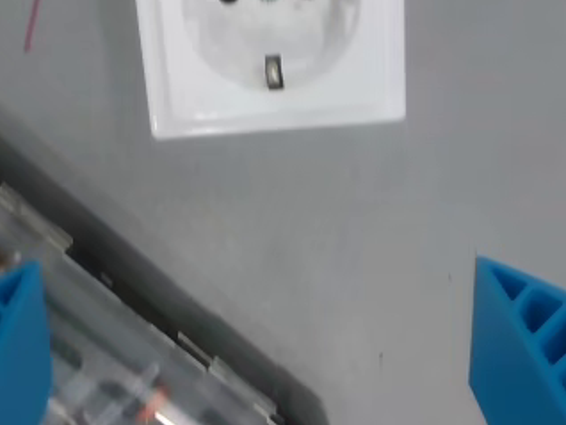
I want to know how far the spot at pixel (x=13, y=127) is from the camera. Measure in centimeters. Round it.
About 30 centimetres
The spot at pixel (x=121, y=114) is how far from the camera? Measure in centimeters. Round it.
About 30 centimetres
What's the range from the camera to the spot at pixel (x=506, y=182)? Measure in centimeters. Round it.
About 31 centimetres
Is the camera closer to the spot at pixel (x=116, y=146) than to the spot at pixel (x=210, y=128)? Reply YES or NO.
NO
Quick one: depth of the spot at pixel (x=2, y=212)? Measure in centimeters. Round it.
About 29 centimetres
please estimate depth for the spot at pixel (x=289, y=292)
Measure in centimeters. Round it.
About 32 centimetres
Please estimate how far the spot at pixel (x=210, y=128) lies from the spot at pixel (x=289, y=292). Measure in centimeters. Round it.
About 8 centimetres
